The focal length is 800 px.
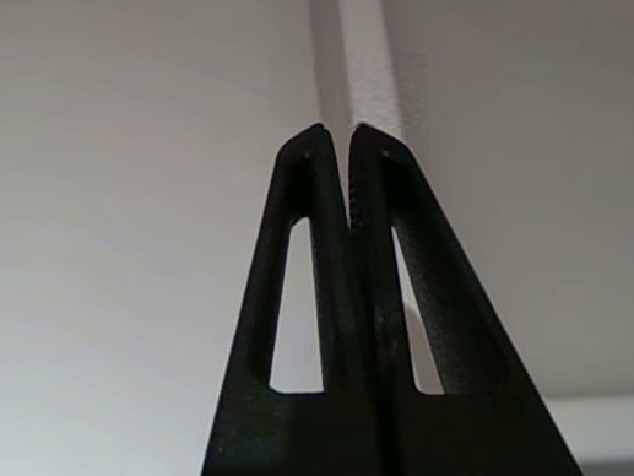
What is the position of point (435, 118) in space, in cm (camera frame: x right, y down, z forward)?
(5.4, -5.6, 37.3)

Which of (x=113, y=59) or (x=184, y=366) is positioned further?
(x=113, y=59)

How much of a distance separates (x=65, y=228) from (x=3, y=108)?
0.076 m

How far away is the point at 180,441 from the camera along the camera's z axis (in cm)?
26.7

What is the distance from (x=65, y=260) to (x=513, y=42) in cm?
26.1

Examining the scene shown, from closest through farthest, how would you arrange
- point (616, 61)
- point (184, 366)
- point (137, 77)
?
point (184, 366), point (137, 77), point (616, 61)

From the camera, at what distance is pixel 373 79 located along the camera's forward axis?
25.0cm

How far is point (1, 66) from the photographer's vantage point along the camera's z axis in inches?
14.22

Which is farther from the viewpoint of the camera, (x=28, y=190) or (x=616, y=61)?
(x=616, y=61)

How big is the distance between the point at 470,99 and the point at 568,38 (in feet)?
0.296

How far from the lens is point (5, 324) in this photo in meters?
0.290

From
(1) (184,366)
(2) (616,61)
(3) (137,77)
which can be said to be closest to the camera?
(1) (184,366)

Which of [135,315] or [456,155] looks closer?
[135,315]

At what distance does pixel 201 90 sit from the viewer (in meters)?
0.355

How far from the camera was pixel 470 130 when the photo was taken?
38.4cm

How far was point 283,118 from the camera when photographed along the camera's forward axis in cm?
34.5

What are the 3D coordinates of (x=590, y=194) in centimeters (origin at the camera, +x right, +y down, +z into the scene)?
(12.9, -2.1, 38.6)

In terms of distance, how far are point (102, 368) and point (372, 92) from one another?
5.28 inches

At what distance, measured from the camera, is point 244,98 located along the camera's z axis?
0.352 meters

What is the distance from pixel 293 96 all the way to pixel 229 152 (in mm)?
42

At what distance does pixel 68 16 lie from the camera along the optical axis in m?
0.381

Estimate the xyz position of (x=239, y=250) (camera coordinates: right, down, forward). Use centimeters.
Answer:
(-3.0, 0.5, 30.8)

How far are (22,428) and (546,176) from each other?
0.257 metres
